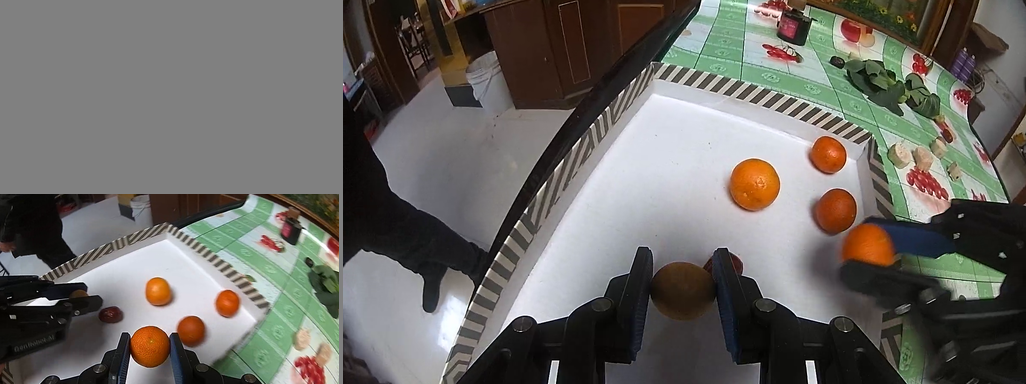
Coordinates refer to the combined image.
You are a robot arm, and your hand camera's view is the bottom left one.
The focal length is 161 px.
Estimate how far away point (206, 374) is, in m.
0.071
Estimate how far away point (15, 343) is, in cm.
7.4
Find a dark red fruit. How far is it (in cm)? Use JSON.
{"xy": [109, 315], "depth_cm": 18.7}
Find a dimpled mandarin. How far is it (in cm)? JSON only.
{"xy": [150, 347], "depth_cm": 10.6}
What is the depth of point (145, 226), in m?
1.789
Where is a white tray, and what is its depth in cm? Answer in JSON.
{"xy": [187, 266], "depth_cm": 24.5}
